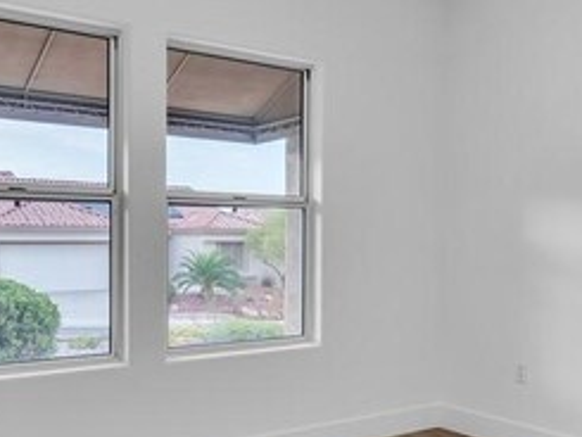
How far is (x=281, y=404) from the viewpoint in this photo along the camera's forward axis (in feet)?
12.9

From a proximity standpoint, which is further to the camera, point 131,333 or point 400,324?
point 400,324

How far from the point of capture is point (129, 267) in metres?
3.44

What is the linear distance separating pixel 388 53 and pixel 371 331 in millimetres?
1657

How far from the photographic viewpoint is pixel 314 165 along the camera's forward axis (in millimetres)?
4160

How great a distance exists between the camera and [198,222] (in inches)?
149

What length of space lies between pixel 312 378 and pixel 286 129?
1.40 m

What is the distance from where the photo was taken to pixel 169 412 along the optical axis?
139 inches

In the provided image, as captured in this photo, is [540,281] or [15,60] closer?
[15,60]

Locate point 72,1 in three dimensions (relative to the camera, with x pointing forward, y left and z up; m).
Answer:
(3.28, 0.96, 0.96)

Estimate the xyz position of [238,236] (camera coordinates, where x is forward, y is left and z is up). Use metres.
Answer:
(3.96, 0.28, -0.10)

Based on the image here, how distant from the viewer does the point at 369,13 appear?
431cm

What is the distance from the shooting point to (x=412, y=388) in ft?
14.8

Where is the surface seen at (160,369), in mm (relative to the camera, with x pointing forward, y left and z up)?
(3504, 618, -717)

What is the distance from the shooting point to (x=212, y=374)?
367cm

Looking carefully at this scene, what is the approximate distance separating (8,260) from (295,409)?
169 centimetres

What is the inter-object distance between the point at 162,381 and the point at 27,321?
26.8 inches

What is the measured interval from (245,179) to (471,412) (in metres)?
1.95

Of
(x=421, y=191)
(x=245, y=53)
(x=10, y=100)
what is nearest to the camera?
(x=10, y=100)

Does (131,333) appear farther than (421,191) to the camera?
No

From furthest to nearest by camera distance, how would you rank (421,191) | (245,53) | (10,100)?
(421,191) > (245,53) > (10,100)

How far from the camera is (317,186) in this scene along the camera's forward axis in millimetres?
4140

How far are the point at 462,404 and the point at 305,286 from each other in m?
1.27
